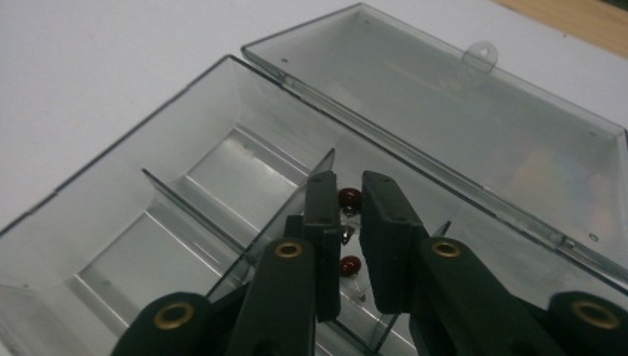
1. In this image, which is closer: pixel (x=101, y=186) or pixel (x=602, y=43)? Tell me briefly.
Pixel (x=101, y=186), by the look of it.
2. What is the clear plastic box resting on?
A white surface
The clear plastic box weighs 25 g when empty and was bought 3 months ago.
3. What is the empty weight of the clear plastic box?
25 g
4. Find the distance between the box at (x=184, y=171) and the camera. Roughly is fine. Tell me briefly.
Depth: 17 cm.
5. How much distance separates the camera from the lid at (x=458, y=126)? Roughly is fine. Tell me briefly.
The lid at (x=458, y=126) sits about 19 cm away.
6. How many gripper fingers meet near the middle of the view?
There are two gripper fingers.
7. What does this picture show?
A dark robotic gripper is positioned over an open, clear plastic box with dividers, with small dark red, shiny objects visible between its fingers.
